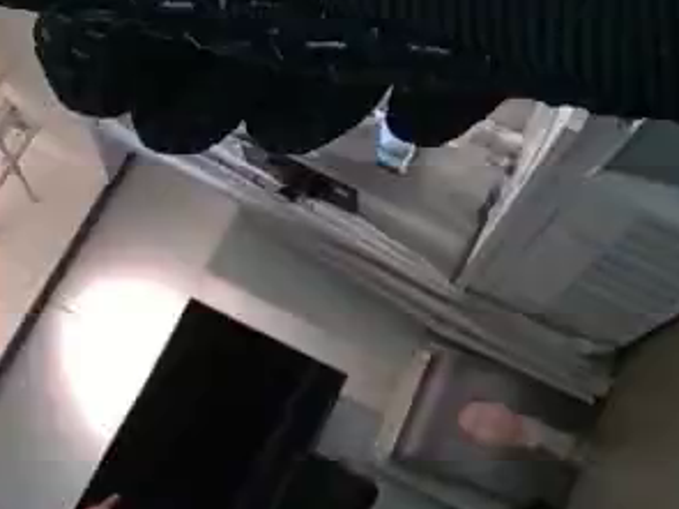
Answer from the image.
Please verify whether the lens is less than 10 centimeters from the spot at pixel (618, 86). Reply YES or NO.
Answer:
YES
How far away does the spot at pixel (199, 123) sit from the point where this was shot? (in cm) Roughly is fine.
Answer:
I'd estimate 12 centimeters.
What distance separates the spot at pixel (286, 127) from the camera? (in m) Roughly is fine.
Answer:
0.13 meters from the camera.
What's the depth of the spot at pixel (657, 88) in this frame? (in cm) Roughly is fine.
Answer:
Roughly 7 centimeters from the viewpoint.
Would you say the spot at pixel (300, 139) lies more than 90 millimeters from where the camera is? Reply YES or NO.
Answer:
YES
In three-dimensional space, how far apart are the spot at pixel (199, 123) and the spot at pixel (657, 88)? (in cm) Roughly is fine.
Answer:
Somewhere around 7 centimeters.
